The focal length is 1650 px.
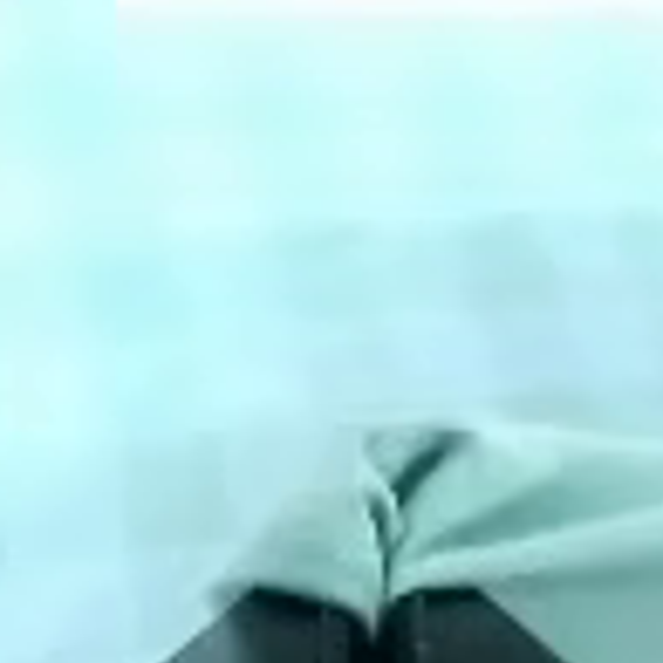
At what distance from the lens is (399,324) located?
62.4cm

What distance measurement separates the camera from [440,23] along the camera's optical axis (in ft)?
2.24

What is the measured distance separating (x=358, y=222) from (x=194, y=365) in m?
0.10

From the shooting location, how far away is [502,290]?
25.13 inches

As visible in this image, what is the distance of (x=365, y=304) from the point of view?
0.62m

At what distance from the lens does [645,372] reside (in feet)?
2.14

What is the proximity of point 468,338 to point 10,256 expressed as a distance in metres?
0.17

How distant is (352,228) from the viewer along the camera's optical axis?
2.088ft

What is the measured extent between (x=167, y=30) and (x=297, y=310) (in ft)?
0.40

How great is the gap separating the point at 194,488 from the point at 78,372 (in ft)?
0.19

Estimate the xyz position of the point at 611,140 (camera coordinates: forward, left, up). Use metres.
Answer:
(0.687, -0.118, 0.080)

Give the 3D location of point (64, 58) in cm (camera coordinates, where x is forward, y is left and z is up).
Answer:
(61.5, 9.9, 10.2)

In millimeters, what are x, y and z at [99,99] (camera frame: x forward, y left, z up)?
(613, 86, 86)

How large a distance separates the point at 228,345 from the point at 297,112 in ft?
0.34

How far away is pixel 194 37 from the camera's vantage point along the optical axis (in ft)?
2.10

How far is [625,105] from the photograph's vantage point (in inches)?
27.45

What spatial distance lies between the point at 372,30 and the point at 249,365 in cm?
16.1

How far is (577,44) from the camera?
70.2cm
